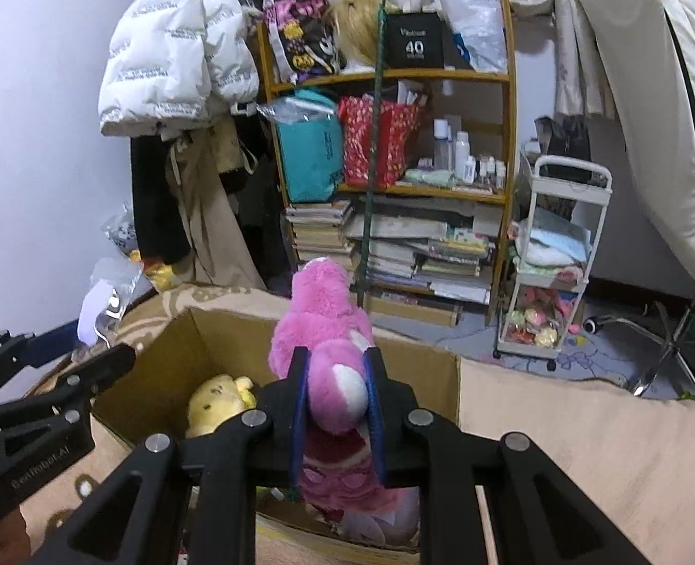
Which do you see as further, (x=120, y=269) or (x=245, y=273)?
(x=245, y=273)

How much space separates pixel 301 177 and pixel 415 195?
13.42 inches

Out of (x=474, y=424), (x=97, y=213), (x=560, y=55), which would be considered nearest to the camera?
(x=474, y=424)

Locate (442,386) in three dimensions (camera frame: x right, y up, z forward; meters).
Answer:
(0.075, -0.081, 0.232)

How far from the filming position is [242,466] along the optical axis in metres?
0.06

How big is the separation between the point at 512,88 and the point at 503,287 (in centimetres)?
59.5

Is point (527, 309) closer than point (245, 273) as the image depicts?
Yes

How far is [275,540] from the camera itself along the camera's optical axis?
0.616 feet

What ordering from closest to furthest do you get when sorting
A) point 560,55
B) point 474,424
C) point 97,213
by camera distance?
1. point 474,424
2. point 560,55
3. point 97,213

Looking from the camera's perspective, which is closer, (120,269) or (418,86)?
(120,269)

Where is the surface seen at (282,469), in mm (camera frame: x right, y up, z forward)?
(-15, -44, 64)

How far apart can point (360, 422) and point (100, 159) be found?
4.188 feet

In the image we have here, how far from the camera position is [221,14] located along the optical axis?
597 mm

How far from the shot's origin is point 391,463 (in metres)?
0.07

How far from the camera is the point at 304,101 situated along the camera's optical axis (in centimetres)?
77.8

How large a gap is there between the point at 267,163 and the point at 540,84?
986 mm

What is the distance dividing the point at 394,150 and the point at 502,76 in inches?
14.14

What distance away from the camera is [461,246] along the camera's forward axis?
0.89m

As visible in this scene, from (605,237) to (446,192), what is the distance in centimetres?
70.6

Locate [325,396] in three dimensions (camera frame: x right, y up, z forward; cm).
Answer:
(-0.7, -3.5, 9.4)

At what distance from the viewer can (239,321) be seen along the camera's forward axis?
0.26 meters

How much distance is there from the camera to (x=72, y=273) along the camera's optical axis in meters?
0.85

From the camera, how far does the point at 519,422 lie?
0.27 meters
